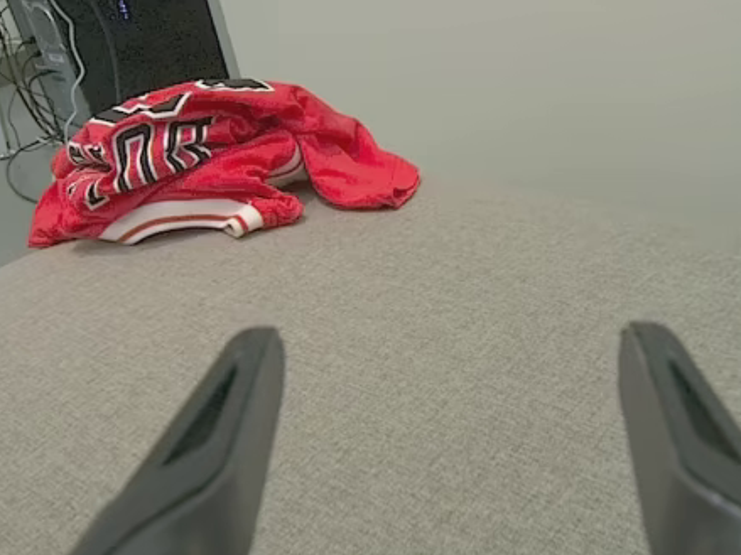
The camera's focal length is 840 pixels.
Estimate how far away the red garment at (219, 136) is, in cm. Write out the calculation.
Real size ≈ 8.5 cm
Edges: (216, 80), (225, 230)
Size in pixels = sqrt((225 - 216)^2 + (230 - 80)^2) = 150 px
Distance from the camera = focal length * real size / size in pixels = 840 * 8.5 / 150 = 47.6 cm
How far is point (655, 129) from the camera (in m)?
0.715
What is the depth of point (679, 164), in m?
0.714
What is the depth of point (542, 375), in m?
0.312
